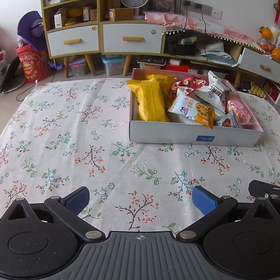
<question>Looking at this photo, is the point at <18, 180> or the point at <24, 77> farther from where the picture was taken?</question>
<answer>The point at <24, 77>, it's more distant.</answer>
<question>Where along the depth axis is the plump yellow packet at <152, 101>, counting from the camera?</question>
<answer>That's 9.7 inches.</answer>
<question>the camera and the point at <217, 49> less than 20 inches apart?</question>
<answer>Nope.</answer>
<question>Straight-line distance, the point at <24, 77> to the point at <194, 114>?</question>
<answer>The distance is about 59.6 inches.</answer>
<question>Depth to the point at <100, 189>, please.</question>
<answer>The camera is 8.3 inches from the point at <100, 189>.</answer>
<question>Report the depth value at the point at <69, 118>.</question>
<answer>It's about 12.0 inches away.</answer>
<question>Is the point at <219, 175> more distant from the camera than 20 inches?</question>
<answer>Nope.</answer>
